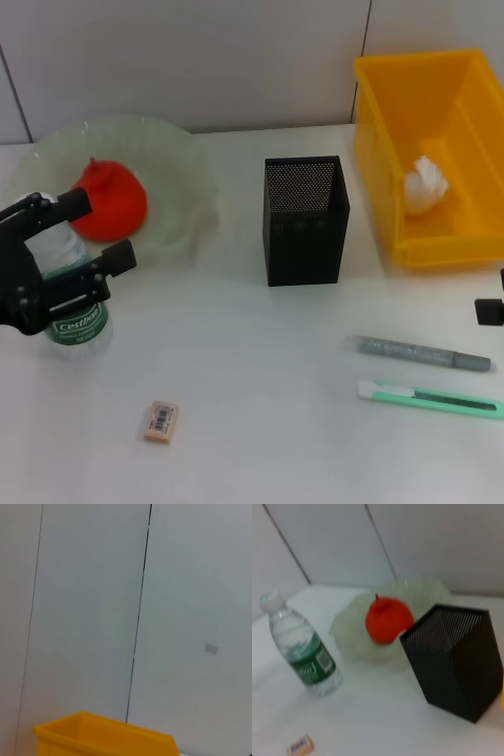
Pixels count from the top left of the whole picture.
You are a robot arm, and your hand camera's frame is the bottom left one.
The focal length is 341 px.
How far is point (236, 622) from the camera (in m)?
0.797
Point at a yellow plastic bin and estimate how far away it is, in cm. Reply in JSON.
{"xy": [103, 738], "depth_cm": 61.4}
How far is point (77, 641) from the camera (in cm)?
69.9
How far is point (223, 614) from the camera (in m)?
0.811
